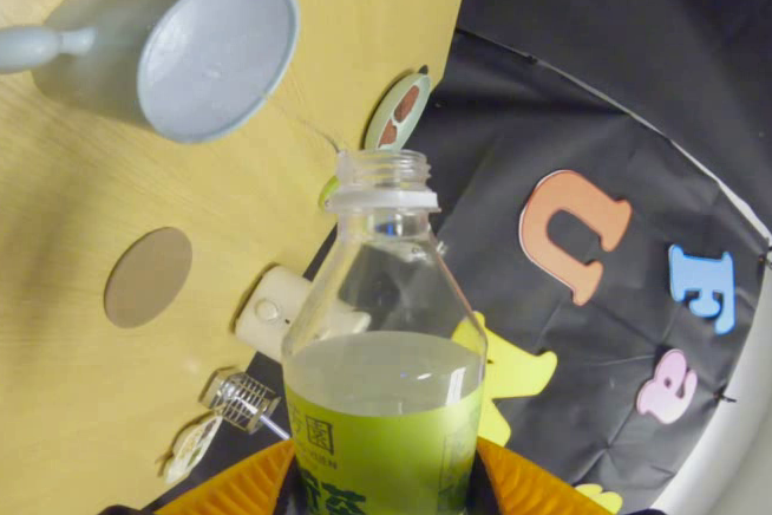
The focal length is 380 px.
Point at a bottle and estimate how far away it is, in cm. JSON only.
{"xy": [384, 372], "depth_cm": 9.6}
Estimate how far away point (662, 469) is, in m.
0.90
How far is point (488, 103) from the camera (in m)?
0.82
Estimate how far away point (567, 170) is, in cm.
83.8
